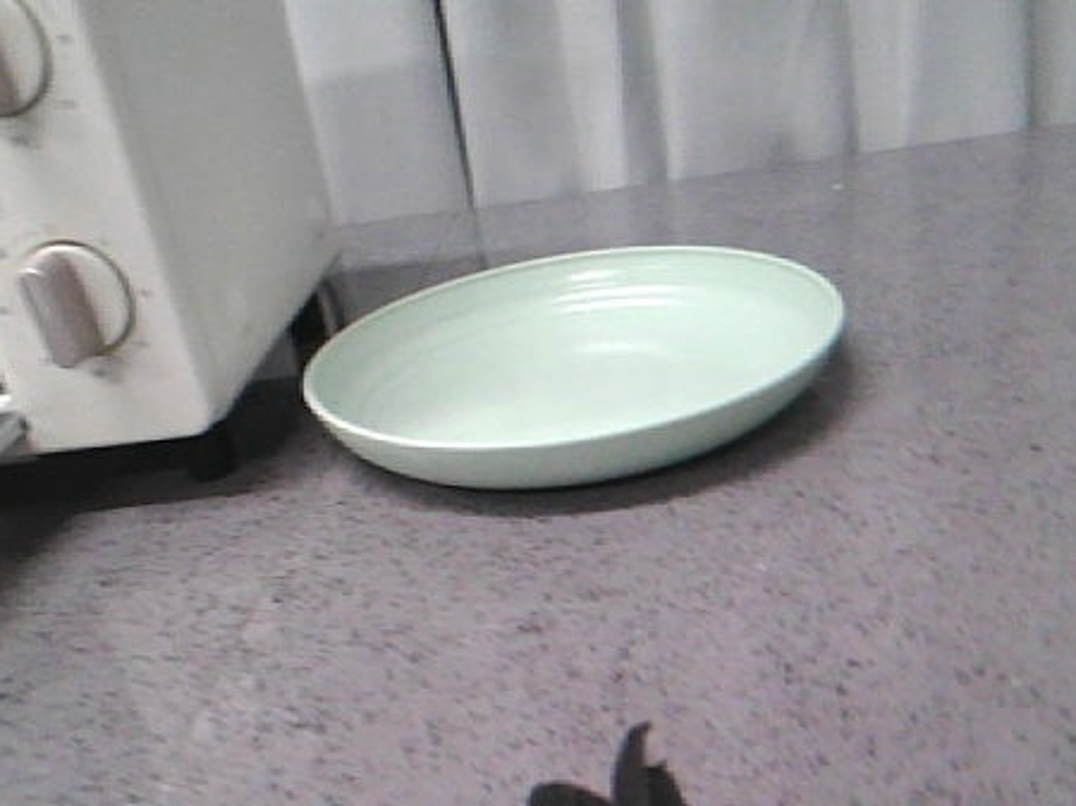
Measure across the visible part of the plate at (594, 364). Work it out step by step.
Real span ≈ 18.4 cm
Opposite edges: (314, 409), (843, 327)
Apparent span = √((843 - 314)² + (409 - 327)²) = 535 px
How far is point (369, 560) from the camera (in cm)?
36.0
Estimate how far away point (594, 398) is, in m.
0.44
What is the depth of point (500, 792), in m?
0.26
